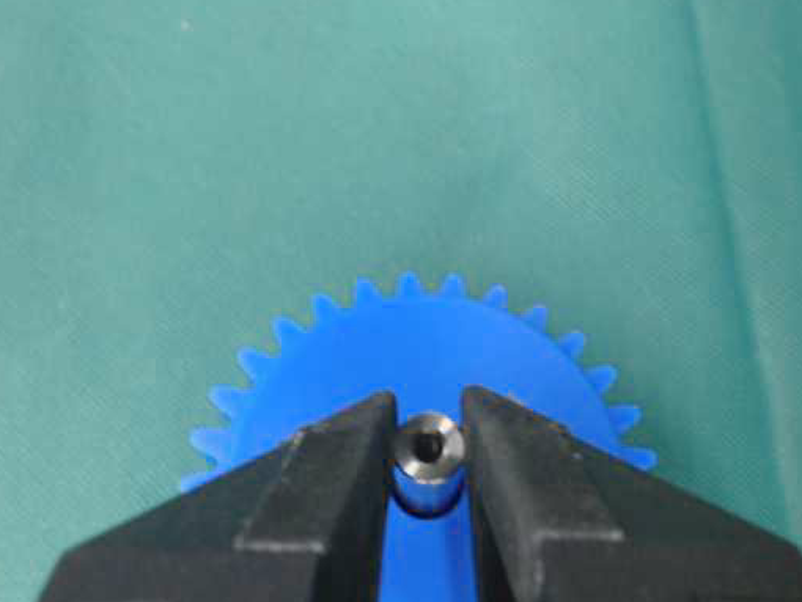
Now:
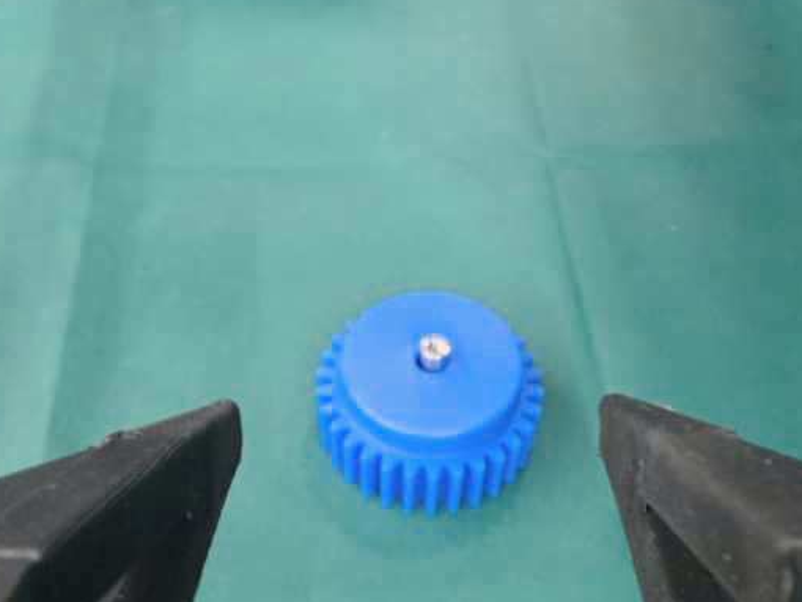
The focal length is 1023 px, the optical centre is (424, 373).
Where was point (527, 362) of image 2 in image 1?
hidden
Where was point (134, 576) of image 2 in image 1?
on the gripper
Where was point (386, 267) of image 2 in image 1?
[331, 168]
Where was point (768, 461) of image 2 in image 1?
on the gripper
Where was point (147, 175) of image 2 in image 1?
out of view
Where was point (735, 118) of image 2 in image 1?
out of view
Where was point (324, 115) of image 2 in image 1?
out of view
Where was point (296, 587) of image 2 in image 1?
out of view
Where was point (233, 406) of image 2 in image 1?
on the gripper
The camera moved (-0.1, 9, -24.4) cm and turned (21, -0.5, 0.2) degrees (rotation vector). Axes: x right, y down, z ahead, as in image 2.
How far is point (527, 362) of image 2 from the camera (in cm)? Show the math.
Same point in image 1: hidden, so can't triangulate
Depth by eye ~ 41.4 cm
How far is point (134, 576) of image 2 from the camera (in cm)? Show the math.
Same point in image 1: it moves with the camera, so can't triangulate
Depth by eye ~ 12.7 cm
